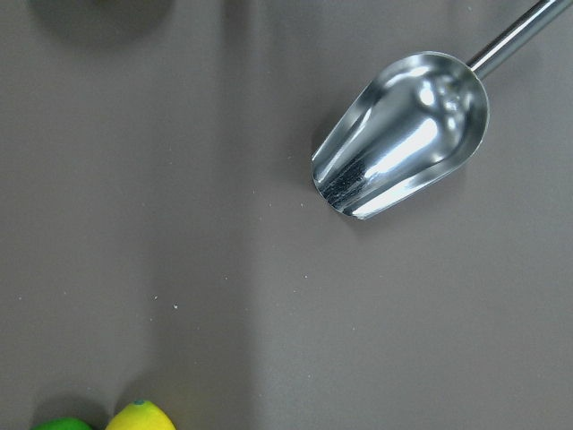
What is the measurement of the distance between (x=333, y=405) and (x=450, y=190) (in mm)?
216

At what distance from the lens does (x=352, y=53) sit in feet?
1.205

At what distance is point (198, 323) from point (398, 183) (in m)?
0.213

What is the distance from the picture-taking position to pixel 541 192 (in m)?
0.363

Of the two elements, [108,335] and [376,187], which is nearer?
[376,187]

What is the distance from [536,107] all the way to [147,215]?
0.357 metres

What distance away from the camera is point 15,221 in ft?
1.221

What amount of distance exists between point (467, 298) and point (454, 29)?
0.238 m

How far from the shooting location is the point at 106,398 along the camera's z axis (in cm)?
36.9

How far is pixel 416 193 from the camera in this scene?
0.365m

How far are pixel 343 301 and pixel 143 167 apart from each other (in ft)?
0.701

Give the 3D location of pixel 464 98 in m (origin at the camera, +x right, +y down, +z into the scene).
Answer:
(0.142, -0.093, 0.333)

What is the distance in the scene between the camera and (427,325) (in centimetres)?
36.5

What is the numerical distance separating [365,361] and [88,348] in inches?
9.75

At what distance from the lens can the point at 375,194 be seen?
0.348 metres

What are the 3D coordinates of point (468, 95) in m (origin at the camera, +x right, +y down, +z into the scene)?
(0.144, -0.094, 0.330)

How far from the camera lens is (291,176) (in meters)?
0.368

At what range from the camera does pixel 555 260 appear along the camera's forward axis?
36.3 centimetres

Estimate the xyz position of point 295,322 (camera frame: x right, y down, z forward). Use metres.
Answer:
(0.006, 0.097, 0.367)

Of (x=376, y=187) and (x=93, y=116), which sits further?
(x=93, y=116)
